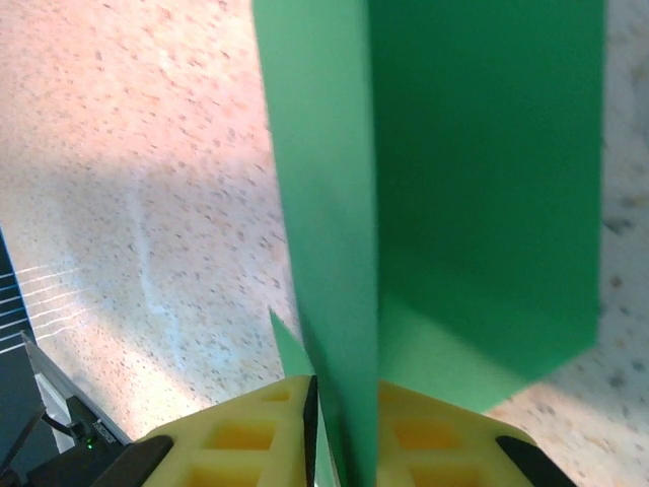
Is the folded green paper at [477, 183] out past 40 mm from the camera? (yes/no) -> Yes.
I need to know if the spot at [218, 361] is closer than 400 mm to the camera. (yes/no) -> Yes.
What is the depth value of the spot at [487, 420]? Roughly is fine. Answer in a sentence. -> In camera coordinates, the spot at [487, 420] has a depth of 67 mm.
